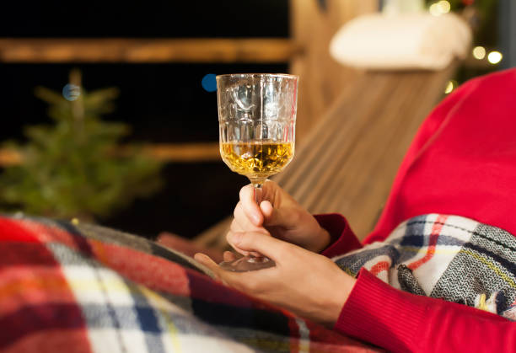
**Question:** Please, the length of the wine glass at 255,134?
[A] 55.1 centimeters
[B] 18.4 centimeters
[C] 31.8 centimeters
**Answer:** [B]

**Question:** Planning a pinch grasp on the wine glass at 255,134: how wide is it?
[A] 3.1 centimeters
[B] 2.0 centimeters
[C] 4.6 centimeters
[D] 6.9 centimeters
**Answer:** [D]

